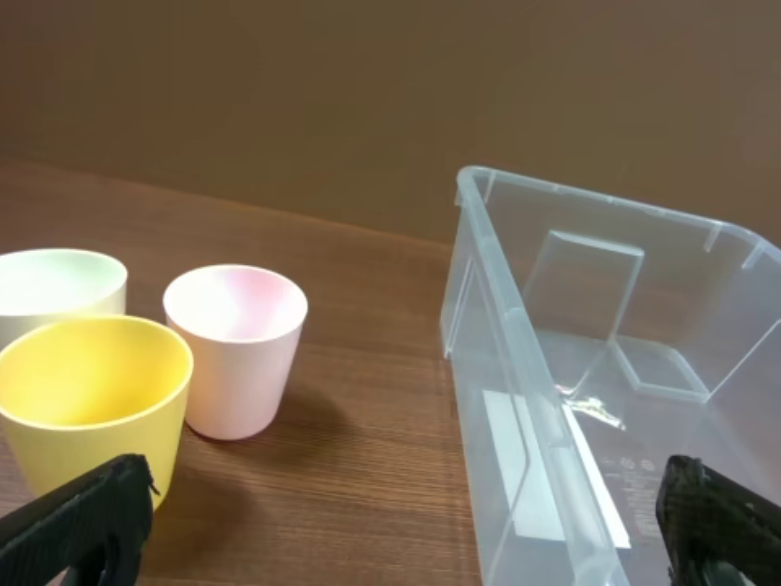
Query: Which answer, right or left, is the mistaken side of the gripper where the pink cup at column 235, row 303 sits in the camera view?
Result: right
Query: In a 180-degree rotated copy of this photo, is the gripper to the right of the yellow cup at column 87, row 381?
Result: no
Query: If the pink cup at column 235, row 303 were nudged slightly to the right from the camera's view, would the pink cup at column 235, row 303 and the yellow cup at column 87, row 381 end up further apart or closer together?
Result: further apart
